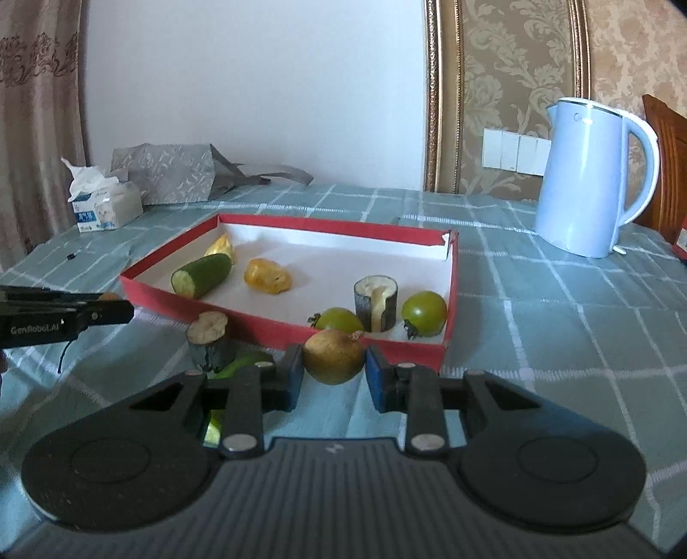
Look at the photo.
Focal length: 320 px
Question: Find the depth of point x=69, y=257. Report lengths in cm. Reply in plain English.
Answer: Looks like 39.8 centimeters.

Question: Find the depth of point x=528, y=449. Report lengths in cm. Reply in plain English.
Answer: Looks like 4.8 centimeters.

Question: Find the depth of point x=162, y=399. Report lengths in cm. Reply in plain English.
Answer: Looks like 7.4 centimeters.

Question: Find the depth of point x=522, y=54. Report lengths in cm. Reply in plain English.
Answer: Looks like 49.3 centimeters.

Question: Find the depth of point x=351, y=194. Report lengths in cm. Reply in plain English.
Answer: Looks like 60.6 centimeters.

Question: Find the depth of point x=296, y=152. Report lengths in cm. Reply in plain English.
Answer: Looks like 80.9 centimeters.

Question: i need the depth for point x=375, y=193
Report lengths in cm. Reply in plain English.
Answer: Looks like 61.2 centimeters.

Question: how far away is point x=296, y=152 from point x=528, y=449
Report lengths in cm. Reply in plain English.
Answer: Somewhere around 85.2 centimeters.

